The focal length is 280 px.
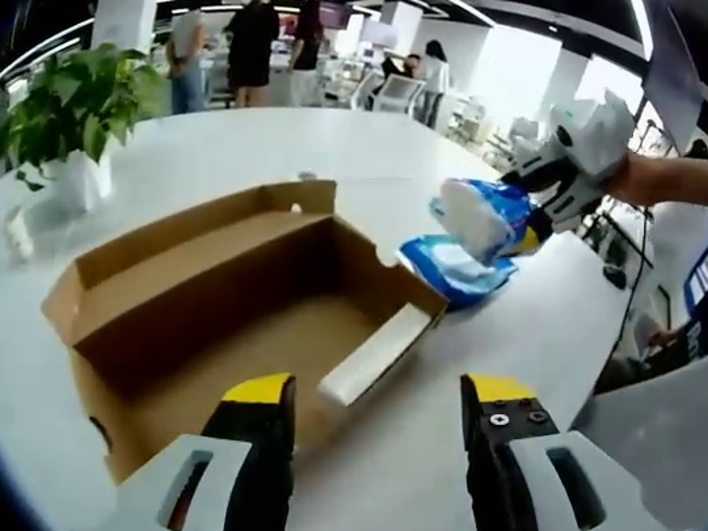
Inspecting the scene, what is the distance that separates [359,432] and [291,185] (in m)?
0.295

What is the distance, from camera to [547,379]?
28.1 cm

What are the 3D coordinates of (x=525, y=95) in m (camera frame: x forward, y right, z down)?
(3.580, 2.994, -3.061)

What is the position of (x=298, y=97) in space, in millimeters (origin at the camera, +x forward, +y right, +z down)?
(2450, -611, -1708)

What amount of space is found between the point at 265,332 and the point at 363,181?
391 mm

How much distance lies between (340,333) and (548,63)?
563.9 cm

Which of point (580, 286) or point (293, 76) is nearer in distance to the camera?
point (580, 286)

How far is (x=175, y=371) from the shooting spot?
21.6 centimetres

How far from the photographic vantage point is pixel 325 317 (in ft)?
0.993

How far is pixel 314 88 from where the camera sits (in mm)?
2493

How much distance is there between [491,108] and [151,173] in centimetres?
534.5

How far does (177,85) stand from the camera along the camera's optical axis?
1.784 m

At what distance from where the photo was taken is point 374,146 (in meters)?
0.732

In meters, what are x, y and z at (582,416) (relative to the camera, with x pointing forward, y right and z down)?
(0.237, 0.301, 0.211)

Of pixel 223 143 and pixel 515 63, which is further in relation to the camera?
pixel 515 63

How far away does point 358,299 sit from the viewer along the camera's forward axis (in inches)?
12.40

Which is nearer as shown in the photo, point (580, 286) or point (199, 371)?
point (199, 371)

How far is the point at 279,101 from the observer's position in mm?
2470

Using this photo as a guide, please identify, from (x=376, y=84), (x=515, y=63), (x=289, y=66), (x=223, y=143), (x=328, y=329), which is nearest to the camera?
(x=328, y=329)

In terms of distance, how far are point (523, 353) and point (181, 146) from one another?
2.682 ft

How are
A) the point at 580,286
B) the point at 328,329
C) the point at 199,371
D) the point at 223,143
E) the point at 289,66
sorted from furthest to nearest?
the point at 289,66 > the point at 223,143 > the point at 580,286 > the point at 328,329 > the point at 199,371

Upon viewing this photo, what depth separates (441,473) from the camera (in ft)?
0.641

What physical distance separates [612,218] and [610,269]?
0.842ft
